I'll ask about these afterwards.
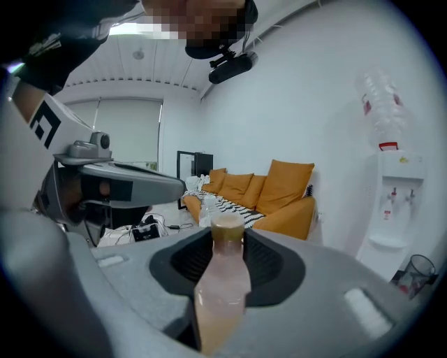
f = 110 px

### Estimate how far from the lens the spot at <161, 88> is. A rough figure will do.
2.1 meters

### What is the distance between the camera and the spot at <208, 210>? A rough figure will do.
0.3 meters

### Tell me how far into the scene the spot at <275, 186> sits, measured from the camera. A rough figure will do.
0.9 meters

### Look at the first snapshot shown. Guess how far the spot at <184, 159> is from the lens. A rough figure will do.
2.0 meters

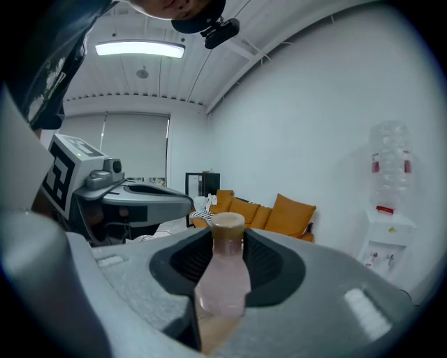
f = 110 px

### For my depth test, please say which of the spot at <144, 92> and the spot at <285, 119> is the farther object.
The spot at <144, 92>

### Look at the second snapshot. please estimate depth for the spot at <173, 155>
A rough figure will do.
2.7 meters

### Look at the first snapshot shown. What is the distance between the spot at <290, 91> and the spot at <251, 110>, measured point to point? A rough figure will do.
0.6 meters

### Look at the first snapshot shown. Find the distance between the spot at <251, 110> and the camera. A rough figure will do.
1.4 meters

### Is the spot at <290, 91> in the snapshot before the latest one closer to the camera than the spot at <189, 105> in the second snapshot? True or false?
True

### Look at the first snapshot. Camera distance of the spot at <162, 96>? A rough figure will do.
2.3 meters

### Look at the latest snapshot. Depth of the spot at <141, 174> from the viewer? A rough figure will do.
2.4 meters

